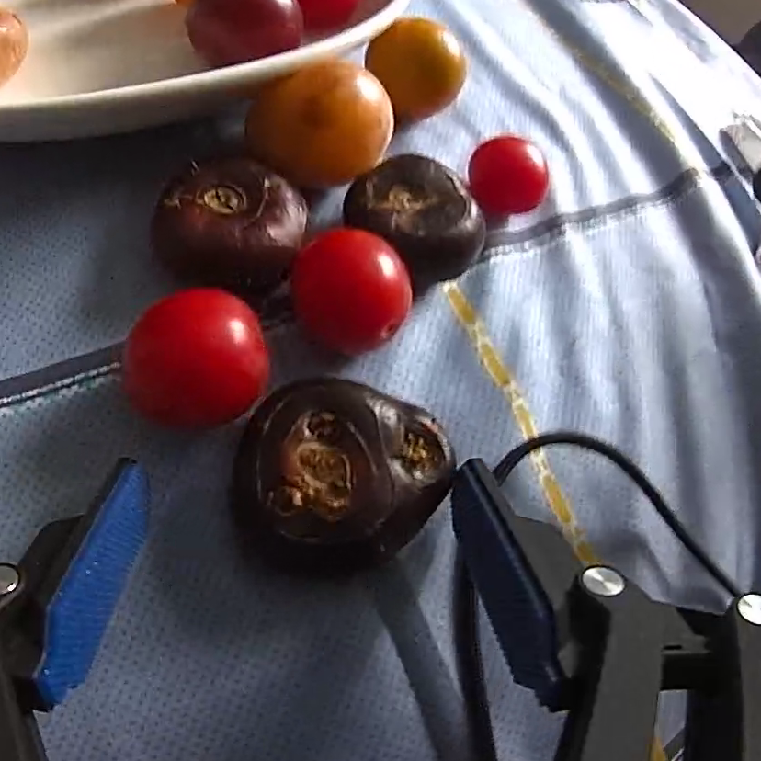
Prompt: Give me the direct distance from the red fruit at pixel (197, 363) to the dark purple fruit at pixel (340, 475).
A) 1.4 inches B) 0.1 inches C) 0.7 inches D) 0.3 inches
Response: A

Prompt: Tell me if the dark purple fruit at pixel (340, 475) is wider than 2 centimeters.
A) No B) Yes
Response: B

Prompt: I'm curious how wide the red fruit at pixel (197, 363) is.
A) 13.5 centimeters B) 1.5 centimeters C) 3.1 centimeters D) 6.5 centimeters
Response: C

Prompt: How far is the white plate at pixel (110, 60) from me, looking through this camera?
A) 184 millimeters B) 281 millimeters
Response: A

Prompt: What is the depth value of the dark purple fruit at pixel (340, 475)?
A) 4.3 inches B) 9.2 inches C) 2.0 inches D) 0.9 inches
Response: A

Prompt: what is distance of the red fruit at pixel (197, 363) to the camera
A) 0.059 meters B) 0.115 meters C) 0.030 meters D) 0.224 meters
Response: B

